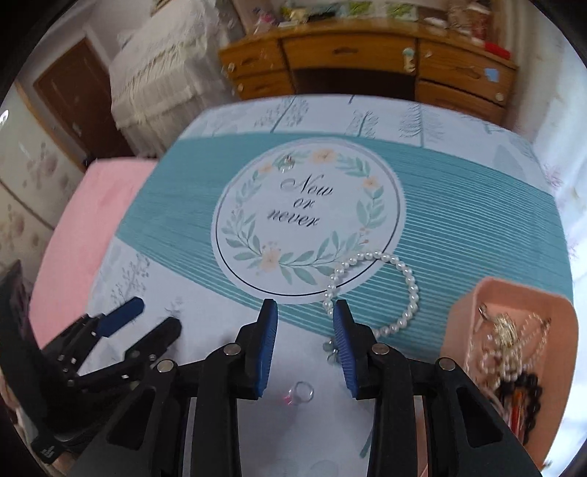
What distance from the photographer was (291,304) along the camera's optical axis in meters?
0.181

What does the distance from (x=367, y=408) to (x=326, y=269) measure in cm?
11.8

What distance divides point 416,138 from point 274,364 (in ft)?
0.973

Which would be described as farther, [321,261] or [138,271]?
[138,271]

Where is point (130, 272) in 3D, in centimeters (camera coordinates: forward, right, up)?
(24.7, -24.3, -2.8)

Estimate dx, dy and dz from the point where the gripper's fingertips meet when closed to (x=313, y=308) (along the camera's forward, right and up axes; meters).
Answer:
(0.046, 0.007, -0.008)

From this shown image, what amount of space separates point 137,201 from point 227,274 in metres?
0.279

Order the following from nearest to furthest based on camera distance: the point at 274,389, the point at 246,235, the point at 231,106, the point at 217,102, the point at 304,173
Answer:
the point at 274,389, the point at 246,235, the point at 304,173, the point at 231,106, the point at 217,102

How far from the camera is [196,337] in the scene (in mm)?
186

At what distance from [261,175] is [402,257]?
0.602 feet

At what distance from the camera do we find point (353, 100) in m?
0.297

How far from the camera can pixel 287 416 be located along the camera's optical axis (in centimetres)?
14.0

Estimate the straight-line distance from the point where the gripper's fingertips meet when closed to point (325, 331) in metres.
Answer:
0.046

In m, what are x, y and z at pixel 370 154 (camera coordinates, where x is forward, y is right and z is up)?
(0.234, 0.078, 0.114)

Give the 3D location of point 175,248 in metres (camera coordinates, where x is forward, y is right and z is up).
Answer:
(0.241, -0.154, 0.005)

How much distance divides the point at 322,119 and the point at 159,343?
0.329m

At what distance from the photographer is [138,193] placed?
332 mm

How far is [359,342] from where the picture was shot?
0.084 metres

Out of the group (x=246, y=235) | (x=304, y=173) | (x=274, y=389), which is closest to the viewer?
(x=274, y=389)

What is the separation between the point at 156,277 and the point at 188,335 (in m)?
0.093

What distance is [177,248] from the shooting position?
239mm

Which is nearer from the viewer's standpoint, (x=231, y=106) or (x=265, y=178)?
(x=265, y=178)

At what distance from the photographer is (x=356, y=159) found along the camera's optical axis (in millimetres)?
235

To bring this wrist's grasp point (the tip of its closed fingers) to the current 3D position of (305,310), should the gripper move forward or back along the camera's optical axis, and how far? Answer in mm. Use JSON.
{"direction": "forward", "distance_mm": 46}

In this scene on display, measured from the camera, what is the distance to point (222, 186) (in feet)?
0.873

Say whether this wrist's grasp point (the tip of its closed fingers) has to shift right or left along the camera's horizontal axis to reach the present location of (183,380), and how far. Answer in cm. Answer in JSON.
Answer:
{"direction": "left", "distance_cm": 4.5}

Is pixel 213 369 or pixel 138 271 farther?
pixel 138 271
